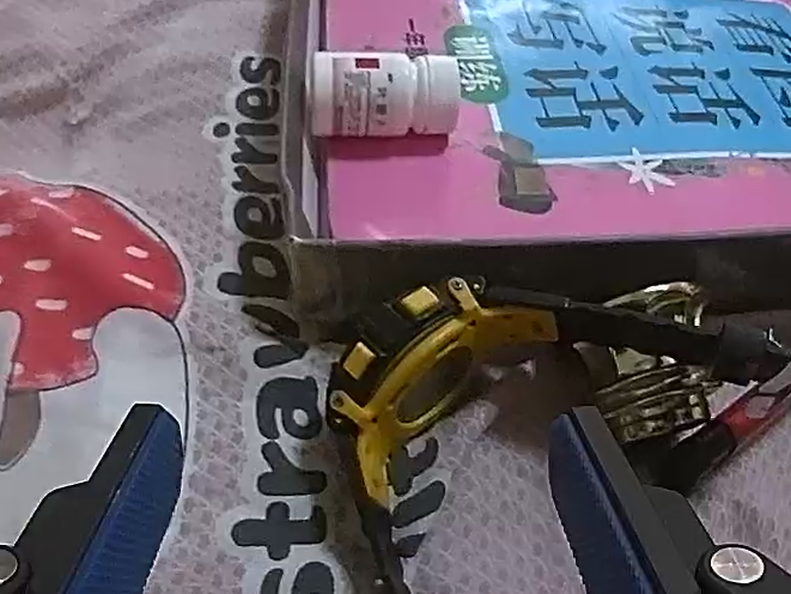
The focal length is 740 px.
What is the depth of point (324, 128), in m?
0.230
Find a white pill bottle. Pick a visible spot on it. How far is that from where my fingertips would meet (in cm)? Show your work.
Where the fingertips would meet: at (370, 420), depth ≈ 13.1 cm
White pill bottle: at (354, 90), depth ≈ 22.3 cm
Forward = object depth - fingertip depth = 22.3 - 13.1 = 9.2 cm
Right of the fingertips ≈ -0.5 cm
Down from the fingertips ≈ -7.7 cm
Total distance = √(forward² + right² + down²) = √(9.2² + (-0.5)² + (-7.7)²) = 12.0 cm
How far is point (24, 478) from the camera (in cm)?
16.1
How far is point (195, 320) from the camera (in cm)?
19.3
